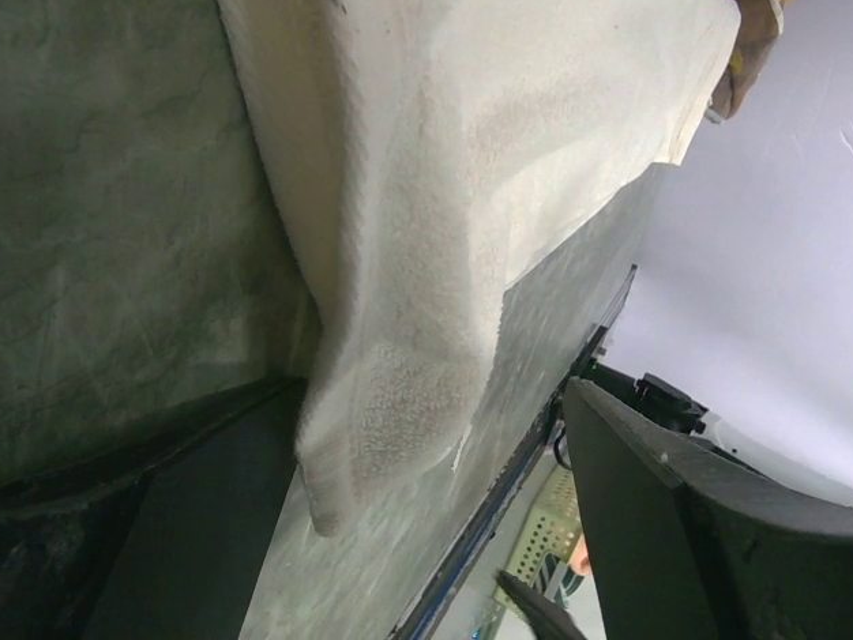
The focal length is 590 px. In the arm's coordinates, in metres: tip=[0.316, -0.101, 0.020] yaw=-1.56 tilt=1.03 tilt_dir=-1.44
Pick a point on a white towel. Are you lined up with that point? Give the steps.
White towel: at (405, 82)
Going straight down, the gripper lands at: (421, 385)
Offset right in the image ≈ -0.002 m
Offset up in the image ≈ 0.079 m
Image right, in the arm's axes = (cos(yaw), sin(yaw)) = (cos(-1.56), sin(-1.56)) = (0.011, -1.000)
Image up, in the arm's axes = (-sin(yaw), cos(yaw)) = (1.000, 0.011)
Move = offset right · image right + offset up · image up = -0.002 · (0.011, -1.000) + 0.079 · (1.000, 0.011) = (0.079, 0.003) m
Target = tip + move = (0.316, -0.101) + (0.079, 0.003) = (0.395, -0.098) m
Length of the move = √(0.079² + 0.003²) = 0.079 m
Lined up (within 0.02 m)? 0.079 ≥ 0.02, so no
